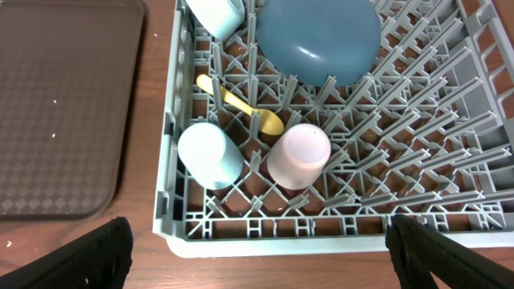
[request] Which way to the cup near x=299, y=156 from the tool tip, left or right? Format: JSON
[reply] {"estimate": "right"}
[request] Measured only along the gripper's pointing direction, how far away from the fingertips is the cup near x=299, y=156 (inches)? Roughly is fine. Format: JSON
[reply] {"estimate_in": 7}
